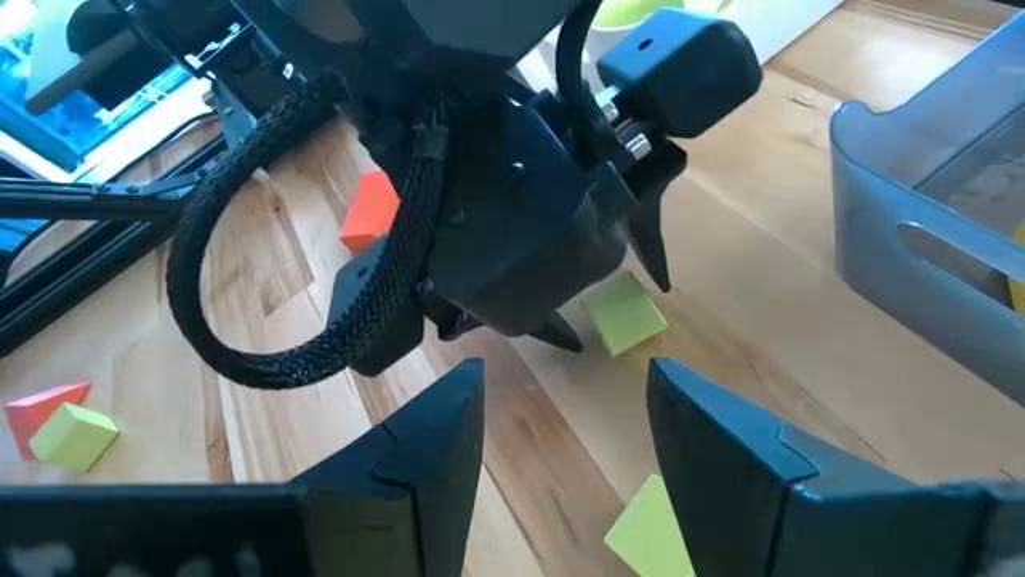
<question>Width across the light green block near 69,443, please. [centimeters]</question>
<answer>roughly 3.9 cm</answer>
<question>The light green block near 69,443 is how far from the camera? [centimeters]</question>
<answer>roughly 33.9 cm</answer>
